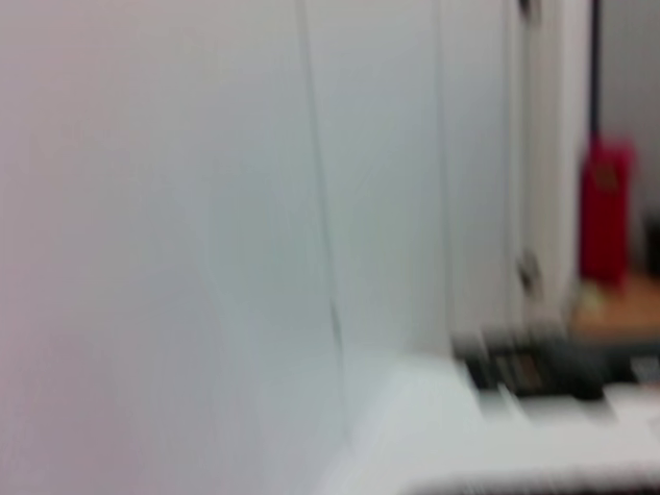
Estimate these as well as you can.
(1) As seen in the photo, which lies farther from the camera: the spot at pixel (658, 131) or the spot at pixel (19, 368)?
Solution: The spot at pixel (658, 131) is more distant.
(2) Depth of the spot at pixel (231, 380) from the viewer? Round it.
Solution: 48 centimeters or so.
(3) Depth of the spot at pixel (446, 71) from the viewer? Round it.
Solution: Depth: 85 centimeters.
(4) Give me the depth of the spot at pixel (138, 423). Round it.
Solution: Approximately 40 centimeters.
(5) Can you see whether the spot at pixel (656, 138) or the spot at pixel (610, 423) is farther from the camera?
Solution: The spot at pixel (656, 138) is more distant.
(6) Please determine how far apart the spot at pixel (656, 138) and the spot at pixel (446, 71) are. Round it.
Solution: Around 109 centimeters, point to point.
